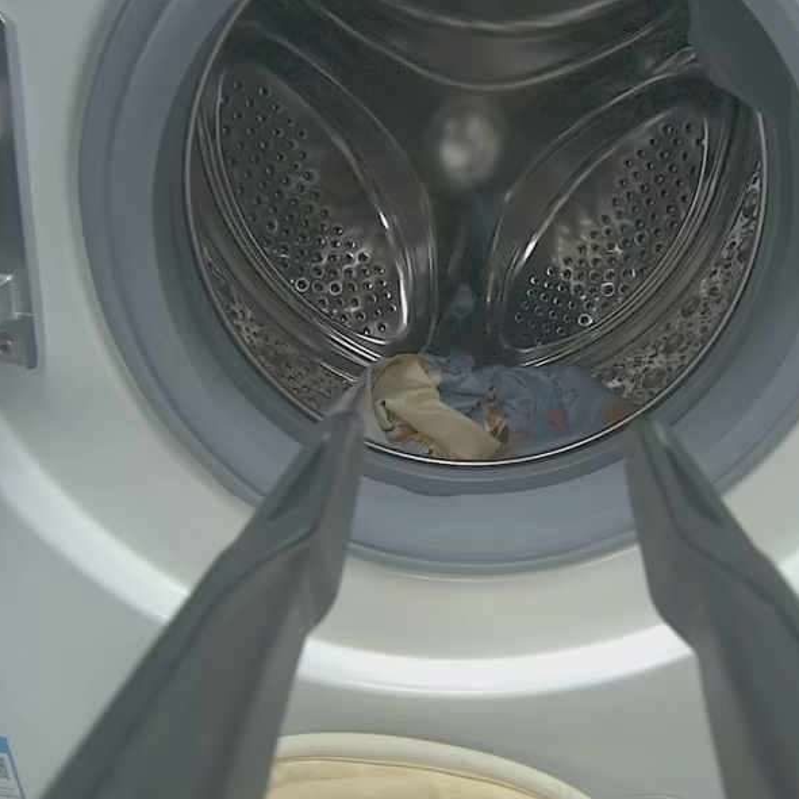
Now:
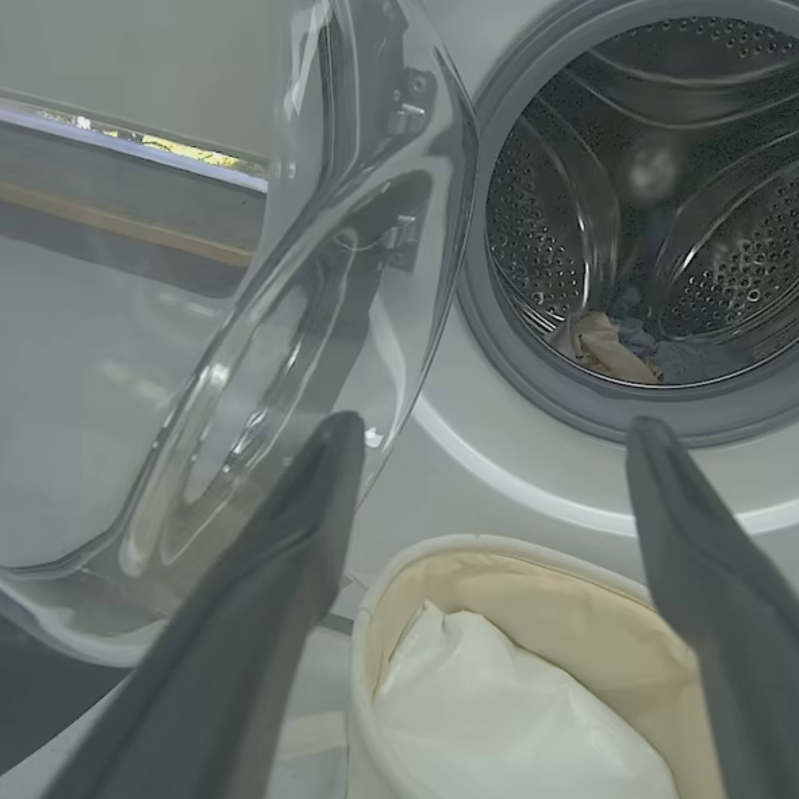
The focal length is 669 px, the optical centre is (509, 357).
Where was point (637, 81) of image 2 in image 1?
[428, 27]
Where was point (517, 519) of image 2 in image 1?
[315, 698]
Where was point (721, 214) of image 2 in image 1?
[559, 196]
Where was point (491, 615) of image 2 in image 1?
out of view
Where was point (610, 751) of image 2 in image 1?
out of view
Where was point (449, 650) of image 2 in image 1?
out of view
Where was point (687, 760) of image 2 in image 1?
out of view
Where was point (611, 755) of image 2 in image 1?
out of view
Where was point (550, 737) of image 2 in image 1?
out of view
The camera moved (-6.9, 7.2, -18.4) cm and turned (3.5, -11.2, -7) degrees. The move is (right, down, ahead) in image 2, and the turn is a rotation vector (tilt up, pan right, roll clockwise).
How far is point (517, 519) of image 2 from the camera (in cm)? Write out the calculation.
Match in image 1: (315, 698)
Lens distortion: small
Without the rotation = (315, 698) rotated by (-3.5, 11.2, 7) degrees = (405, 717)
Shift in y = 717 - 519 = 198 px
Pixels from centre = 717 - 357 = 360 px
Depth = (focal length * move down - pixels from centre * move ahead) / shift = (669 * 7.2 - 360 * (-18.4)) / 198 = (4816.8 - (-6624)) / 198 = 11440.8 / 198 = 57.8 cm
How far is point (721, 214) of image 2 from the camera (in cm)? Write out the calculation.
Match in image 1: (559, 196)
Lens distortion: small
Without the rotation = (559, 196) rotated by (-3.5, 11.2, 7) degrees = (710, 249)
Shift in y = 249 - 214 = 35 px
Pixels from centre = 249 - 357 = -108 px
Depth = (focal length * move down - pixels from centre * move ahead) / shift = (669 * 7.2 - (-108) * (-18.4)) / 35 = (4816.8 - 1987.2) / 35 = 2829.6 / 35 = 80.8 cm
